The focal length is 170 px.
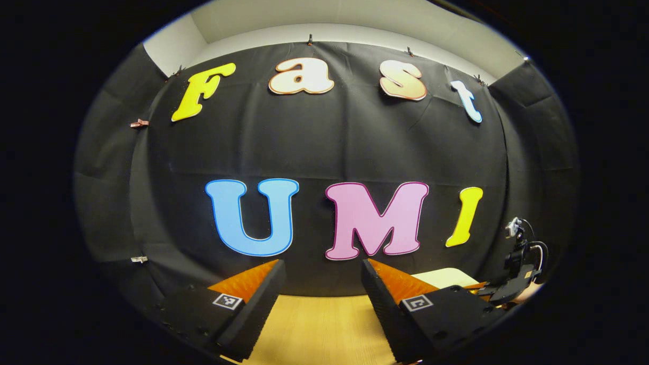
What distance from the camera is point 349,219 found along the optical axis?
1.665ft

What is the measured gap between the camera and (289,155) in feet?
1.623

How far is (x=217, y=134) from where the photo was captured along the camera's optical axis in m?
0.484

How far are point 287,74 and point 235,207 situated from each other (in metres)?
0.559

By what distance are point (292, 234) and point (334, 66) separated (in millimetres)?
695

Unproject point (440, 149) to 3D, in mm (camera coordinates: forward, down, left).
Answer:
(511, -141, -425)

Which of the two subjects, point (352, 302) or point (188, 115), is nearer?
point (188, 115)

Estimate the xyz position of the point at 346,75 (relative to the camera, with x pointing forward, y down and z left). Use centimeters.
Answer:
(50.1, -44.1, -8.2)

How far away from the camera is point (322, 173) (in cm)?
50.0

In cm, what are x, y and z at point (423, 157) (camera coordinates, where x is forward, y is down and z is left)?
(51.3, -9.8, -34.1)

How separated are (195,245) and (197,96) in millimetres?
699

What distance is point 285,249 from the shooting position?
0.499 metres

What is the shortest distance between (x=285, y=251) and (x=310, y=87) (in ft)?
2.067

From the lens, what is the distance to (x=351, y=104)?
500 millimetres

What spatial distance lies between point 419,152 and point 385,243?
370mm

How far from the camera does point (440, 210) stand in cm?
51.1

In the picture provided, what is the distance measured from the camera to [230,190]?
47.9 centimetres

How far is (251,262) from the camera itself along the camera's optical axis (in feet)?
1.660

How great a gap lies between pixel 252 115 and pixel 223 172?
0.768ft
